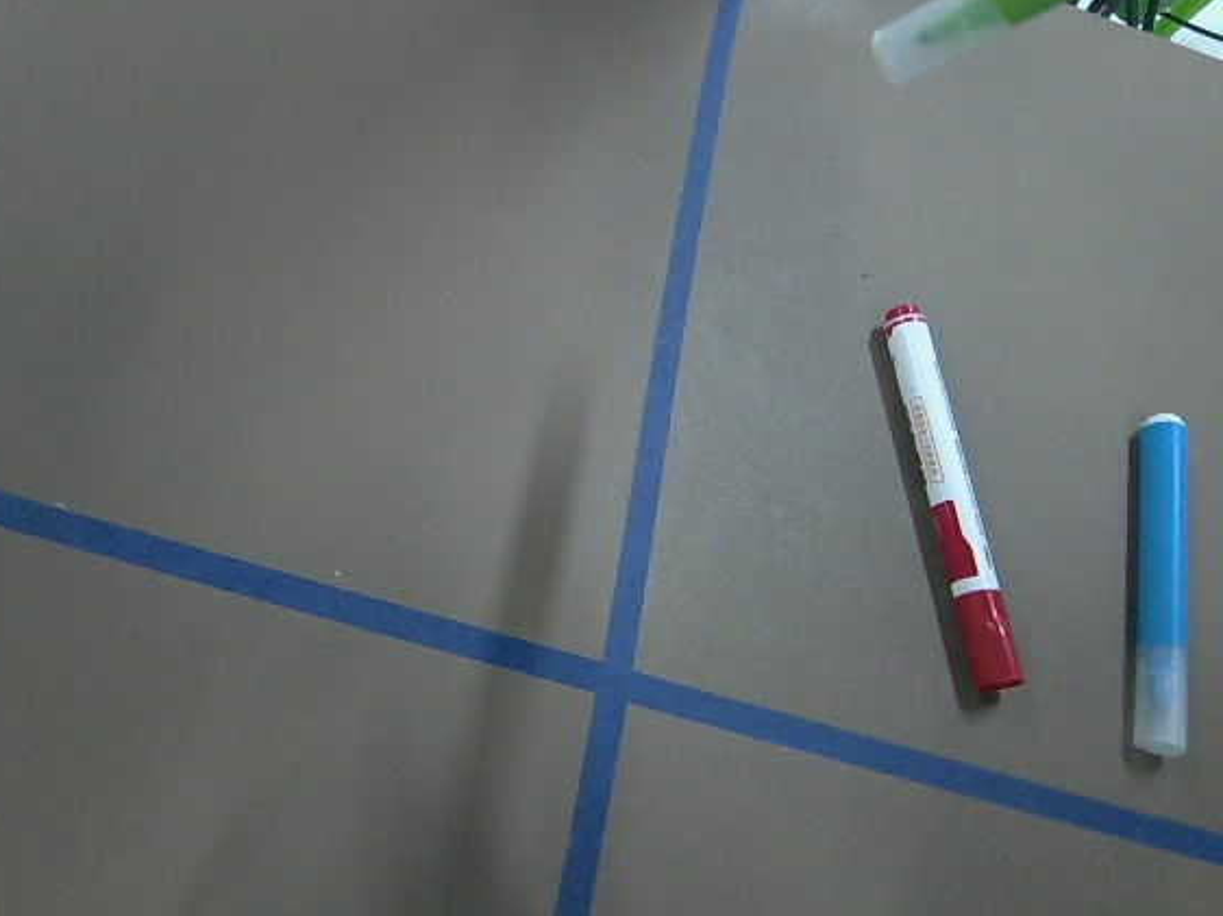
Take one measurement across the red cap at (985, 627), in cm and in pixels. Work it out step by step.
Physical size: about 3.0 cm
Edges: (976, 593), (1001, 687)
Apparent size = sqrt((1001 - 976)^2 + (687 - 593)^2) = 97 px
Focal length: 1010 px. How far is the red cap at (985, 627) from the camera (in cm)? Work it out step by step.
Distance from the camera = focal length * physical size / apparent size = 1010 * 3.0 / 97 = 31.2 cm
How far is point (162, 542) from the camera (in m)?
0.29
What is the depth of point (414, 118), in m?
0.38
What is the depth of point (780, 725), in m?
0.30
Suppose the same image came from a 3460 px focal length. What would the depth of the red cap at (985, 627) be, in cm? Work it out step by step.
Distance from the camera = focal length * physical size / apparent size = 3460 * 3.0 / 97 = 107.0 cm
